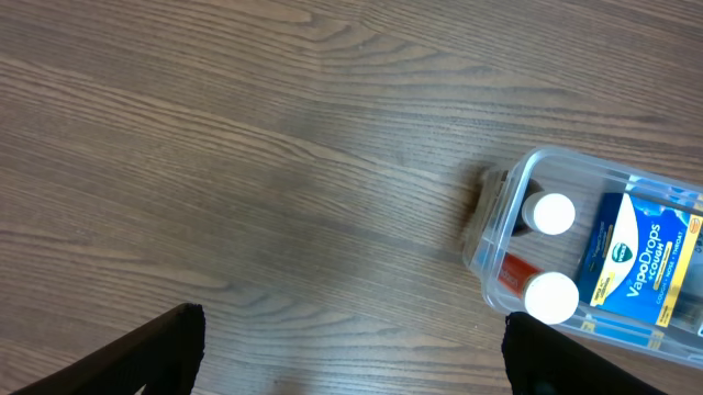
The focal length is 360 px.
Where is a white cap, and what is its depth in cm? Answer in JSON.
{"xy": [550, 296], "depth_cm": 23.0}
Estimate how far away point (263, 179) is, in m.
0.361
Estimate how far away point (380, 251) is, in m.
0.367
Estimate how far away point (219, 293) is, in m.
0.368
